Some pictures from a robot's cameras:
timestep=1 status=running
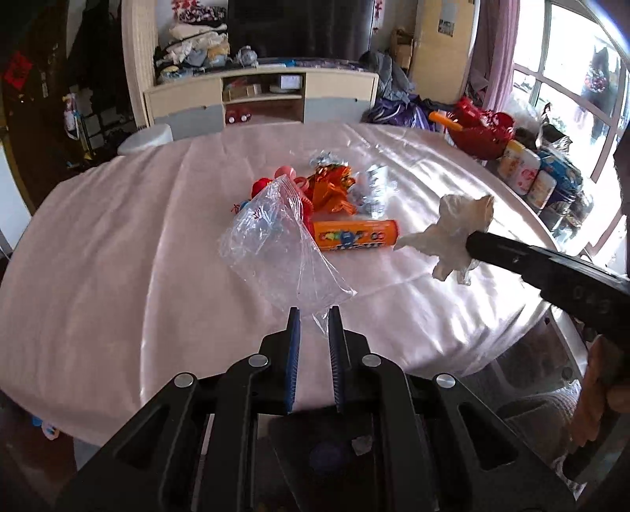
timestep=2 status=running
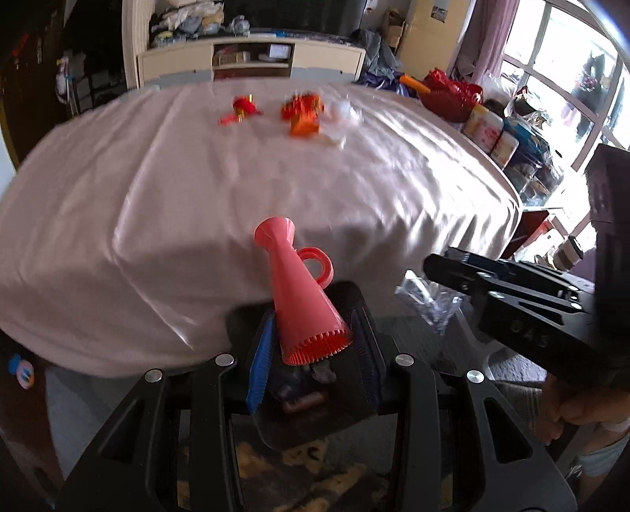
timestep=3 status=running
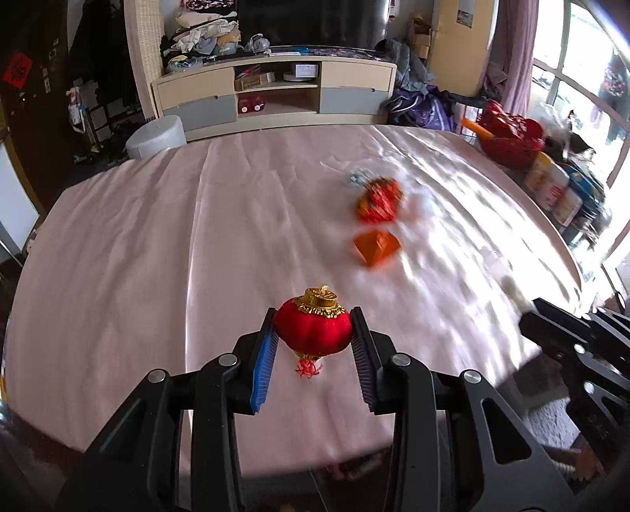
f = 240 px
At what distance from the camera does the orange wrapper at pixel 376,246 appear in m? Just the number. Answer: 0.233
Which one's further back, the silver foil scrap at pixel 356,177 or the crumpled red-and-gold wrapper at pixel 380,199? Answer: silver foil scrap
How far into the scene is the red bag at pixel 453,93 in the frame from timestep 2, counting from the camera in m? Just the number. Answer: 0.463
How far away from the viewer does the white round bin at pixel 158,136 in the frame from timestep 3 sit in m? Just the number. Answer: 0.826
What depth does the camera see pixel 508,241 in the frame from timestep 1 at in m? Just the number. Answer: 0.106
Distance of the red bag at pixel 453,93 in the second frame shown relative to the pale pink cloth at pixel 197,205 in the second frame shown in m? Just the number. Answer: 0.665
